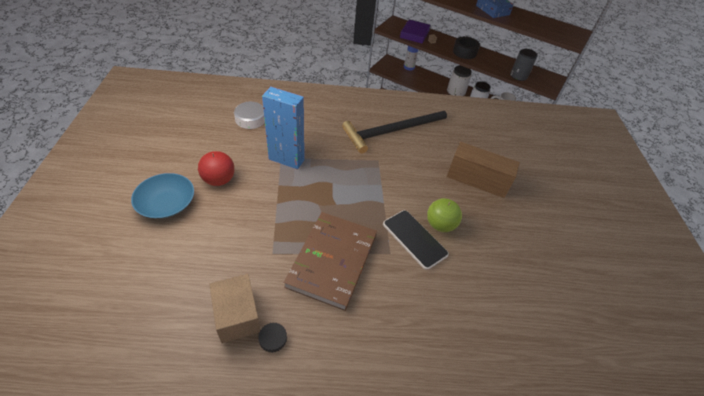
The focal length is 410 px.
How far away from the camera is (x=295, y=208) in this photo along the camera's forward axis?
0.966m

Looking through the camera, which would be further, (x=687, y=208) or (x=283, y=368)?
(x=687, y=208)

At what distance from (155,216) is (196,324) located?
10.86 inches

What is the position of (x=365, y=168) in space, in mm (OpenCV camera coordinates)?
(36, -76, 1070)

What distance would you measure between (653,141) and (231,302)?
243.7cm

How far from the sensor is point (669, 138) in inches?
89.61

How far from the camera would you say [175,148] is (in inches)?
41.89

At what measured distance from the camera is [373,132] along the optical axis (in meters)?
1.133

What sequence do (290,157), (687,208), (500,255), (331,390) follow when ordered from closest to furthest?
(331,390) → (500,255) → (290,157) → (687,208)

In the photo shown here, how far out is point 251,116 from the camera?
1.114 metres

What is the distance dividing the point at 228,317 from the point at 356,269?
0.868ft

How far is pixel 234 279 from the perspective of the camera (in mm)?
769

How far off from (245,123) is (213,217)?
1.002 ft

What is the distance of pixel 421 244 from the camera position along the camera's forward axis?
3.010 feet

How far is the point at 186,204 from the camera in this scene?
91.0 centimetres

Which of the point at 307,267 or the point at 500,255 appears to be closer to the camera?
the point at 307,267

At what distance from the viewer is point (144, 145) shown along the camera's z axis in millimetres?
1061

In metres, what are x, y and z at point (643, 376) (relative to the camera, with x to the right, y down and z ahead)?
(0.543, 0.333, 0.772)

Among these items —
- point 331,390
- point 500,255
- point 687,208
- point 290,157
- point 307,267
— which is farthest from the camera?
point 687,208

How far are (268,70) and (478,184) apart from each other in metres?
1.728

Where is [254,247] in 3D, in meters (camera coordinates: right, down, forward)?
(-0.210, 0.105, 0.889)

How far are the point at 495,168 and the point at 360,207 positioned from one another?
33.8 cm

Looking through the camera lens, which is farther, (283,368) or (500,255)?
(500,255)
